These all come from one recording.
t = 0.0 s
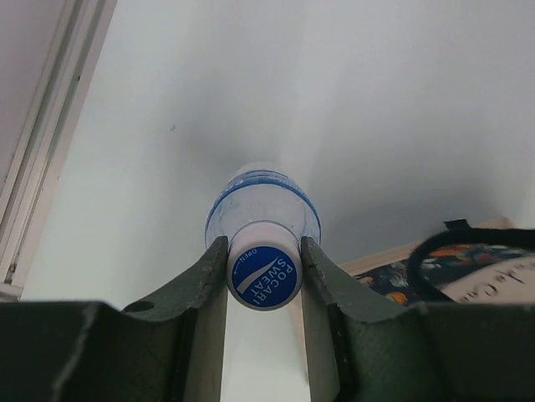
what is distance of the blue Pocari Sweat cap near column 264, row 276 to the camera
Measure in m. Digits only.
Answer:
0.126
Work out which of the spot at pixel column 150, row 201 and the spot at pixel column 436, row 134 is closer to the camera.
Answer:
spot at pixel column 150, row 201
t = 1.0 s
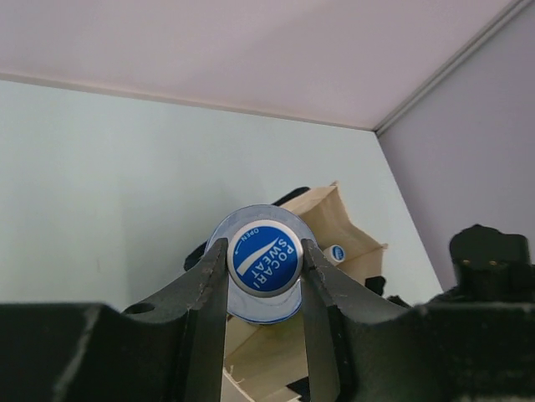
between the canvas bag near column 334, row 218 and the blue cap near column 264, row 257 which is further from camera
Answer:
canvas bag
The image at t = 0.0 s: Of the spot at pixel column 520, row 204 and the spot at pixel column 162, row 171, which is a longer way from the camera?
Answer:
spot at pixel column 520, row 204
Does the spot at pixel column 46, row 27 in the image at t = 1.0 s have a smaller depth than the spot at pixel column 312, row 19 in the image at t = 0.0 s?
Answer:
no
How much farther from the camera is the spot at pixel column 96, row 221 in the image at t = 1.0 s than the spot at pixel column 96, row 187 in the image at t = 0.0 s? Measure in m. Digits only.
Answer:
0.202
